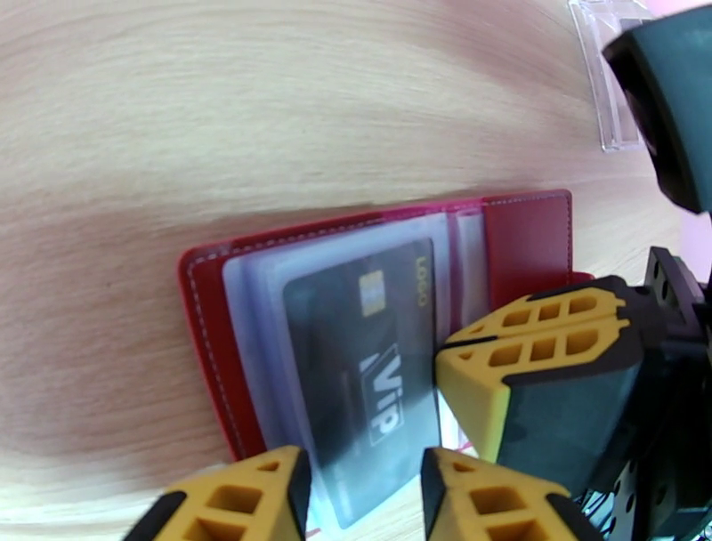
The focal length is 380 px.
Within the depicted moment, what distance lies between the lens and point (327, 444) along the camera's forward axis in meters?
0.098

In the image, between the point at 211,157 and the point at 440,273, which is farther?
the point at 440,273

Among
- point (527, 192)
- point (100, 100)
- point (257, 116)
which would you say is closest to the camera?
point (100, 100)

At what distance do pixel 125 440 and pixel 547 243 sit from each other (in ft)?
0.566

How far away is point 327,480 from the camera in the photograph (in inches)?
3.91

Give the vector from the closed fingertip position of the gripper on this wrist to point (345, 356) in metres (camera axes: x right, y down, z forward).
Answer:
(-0.006, -0.028, 0.008)

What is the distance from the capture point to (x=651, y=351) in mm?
69

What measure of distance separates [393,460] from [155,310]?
0.089m

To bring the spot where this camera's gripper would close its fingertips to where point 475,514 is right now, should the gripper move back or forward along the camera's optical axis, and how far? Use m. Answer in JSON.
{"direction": "back", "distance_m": 0.032}

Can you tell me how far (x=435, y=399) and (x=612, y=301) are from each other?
7.0cm

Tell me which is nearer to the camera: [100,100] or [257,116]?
[100,100]

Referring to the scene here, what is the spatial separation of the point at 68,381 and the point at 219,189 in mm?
64

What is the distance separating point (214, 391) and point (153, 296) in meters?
0.028

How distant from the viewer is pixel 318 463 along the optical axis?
97mm

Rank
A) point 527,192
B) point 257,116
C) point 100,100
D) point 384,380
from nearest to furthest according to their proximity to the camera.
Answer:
point 100,100 < point 257,116 < point 384,380 < point 527,192

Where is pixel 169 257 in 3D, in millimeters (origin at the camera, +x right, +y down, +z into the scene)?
(-46, -5, 81)

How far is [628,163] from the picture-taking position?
0.216 metres

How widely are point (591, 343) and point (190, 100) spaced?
12.5 centimetres

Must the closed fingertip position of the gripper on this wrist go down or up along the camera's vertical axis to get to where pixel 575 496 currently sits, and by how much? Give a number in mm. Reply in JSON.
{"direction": "down", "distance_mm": 23}

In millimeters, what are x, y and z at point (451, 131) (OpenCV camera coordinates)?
(32, -50, 119)

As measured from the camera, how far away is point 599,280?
0.112 metres

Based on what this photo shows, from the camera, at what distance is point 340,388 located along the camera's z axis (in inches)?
3.88

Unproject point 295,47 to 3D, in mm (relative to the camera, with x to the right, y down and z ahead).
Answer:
(-18, -63, 87)

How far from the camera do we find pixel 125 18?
6.1 cm

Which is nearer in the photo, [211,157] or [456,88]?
[211,157]

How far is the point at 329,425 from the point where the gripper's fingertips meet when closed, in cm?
1.5

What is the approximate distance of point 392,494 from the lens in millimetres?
118
